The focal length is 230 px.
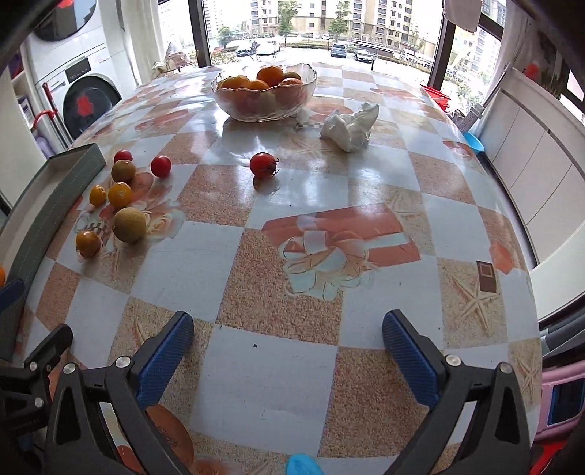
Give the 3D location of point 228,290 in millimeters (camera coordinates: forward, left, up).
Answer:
(123, 33, -23)

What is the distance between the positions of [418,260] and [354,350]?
72mm

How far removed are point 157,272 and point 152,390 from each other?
85mm

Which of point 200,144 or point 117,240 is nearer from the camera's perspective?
point 117,240

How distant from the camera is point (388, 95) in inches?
11.16

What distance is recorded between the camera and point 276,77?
0.224m

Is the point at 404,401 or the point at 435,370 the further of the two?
the point at 404,401

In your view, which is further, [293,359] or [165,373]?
[293,359]

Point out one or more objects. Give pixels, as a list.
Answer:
- crumpled white cloth [351,126]
- blue basin [475,141]

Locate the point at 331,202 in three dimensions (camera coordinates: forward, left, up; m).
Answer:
(0.155, -0.031, 0.033)

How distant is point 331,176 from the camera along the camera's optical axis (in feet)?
0.557

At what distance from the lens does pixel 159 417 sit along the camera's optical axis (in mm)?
82

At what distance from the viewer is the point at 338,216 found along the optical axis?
148mm

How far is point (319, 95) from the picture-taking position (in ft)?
0.882

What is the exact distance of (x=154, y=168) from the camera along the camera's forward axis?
0.545ft

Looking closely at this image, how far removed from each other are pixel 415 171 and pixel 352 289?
13.7 centimetres

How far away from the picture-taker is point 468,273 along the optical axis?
4.78 inches

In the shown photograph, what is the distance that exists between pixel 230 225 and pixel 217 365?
8.8 centimetres
